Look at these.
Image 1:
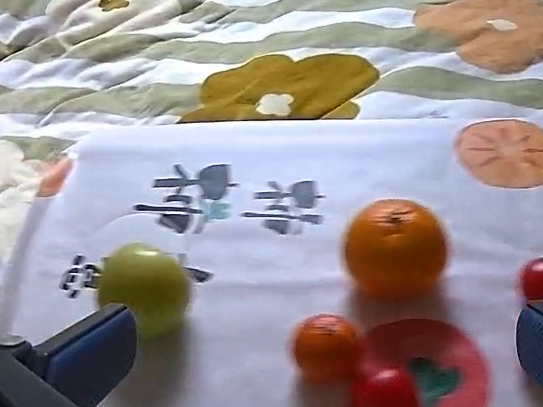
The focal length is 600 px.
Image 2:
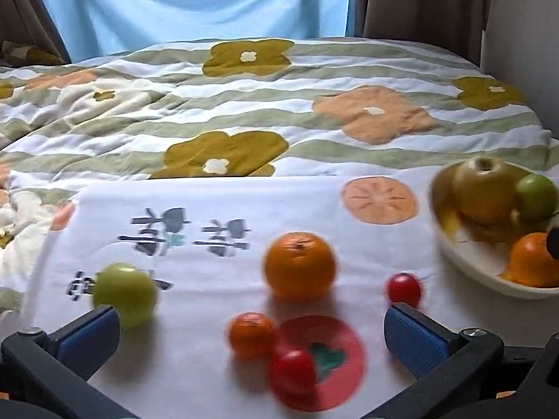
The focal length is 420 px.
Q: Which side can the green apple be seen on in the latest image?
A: left
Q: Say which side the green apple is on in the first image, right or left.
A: left
